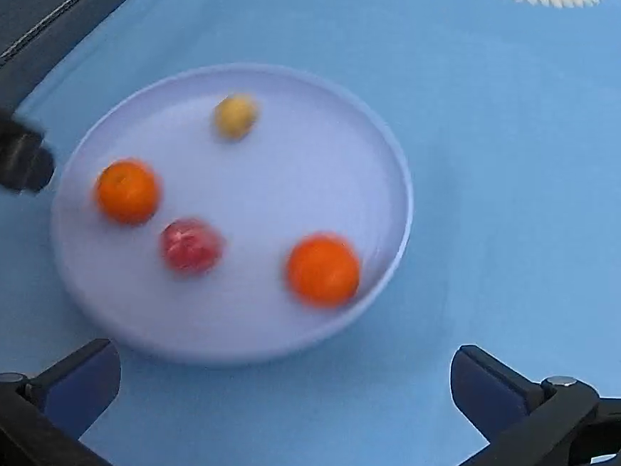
(1) If the image centre were the origin and the x-axis pointed right, would the orange at (127, 191)'s x value be negative or positive?
A) positive B) negative
Solution: B
(2) Wedging a spacer between the small yellow fruit at (236, 116) and the orange at (127, 191), should it be placed just left or right of the orange at (127, 191) in the image?
A) left B) right
Solution: B
(3) If the left arm grips the plate at (348, 145) across its width and the right arm grips the orange at (127, 191) the same way, which arm's gripper is open wider, left arm or right arm?
A) left arm B) right arm
Solution: A
